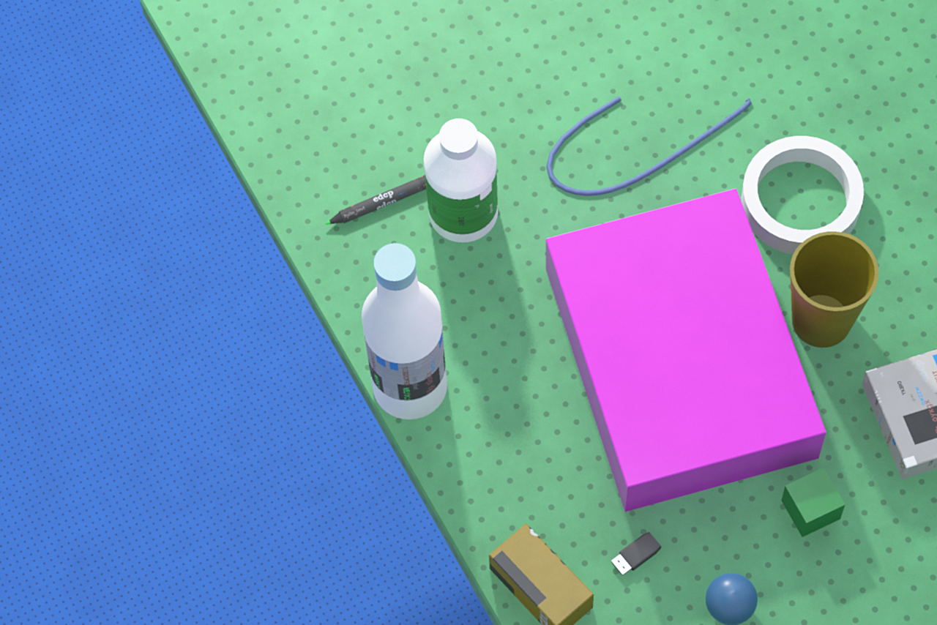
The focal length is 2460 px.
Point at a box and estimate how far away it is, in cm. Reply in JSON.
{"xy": [683, 350], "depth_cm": 192.6}
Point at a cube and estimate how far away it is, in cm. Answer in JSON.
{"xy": [812, 502], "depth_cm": 189.7}
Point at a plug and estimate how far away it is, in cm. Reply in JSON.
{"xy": [636, 553], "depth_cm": 191.2}
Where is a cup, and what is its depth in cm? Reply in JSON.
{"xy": [831, 283], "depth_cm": 198.3}
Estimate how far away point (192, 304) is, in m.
2.859
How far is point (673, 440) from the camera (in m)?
1.896
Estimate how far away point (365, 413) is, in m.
2.797
